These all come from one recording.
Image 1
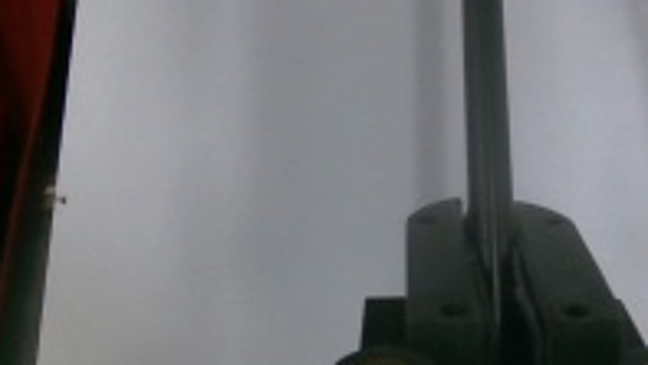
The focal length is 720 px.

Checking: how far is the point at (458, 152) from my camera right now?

about 15.6 cm

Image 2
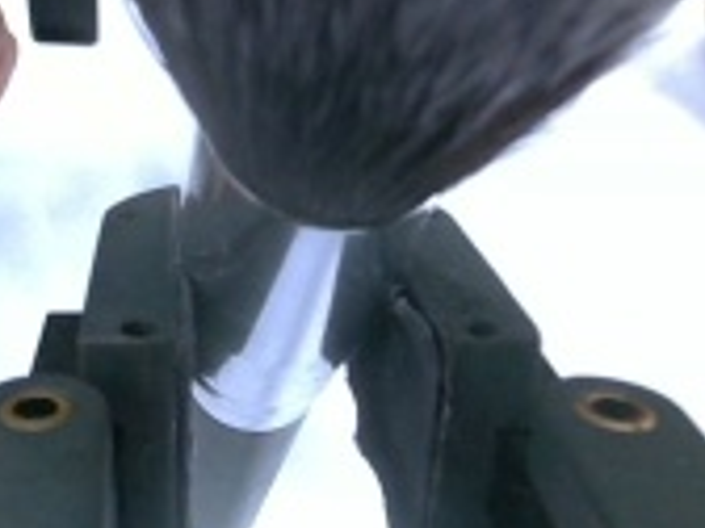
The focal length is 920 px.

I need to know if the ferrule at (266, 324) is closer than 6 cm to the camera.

no

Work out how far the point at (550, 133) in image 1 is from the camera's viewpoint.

about 15.1 cm

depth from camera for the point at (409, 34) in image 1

about 16.5 cm

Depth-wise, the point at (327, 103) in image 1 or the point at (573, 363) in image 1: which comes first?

the point at (573, 363) in image 1

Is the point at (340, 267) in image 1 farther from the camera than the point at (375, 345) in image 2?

yes

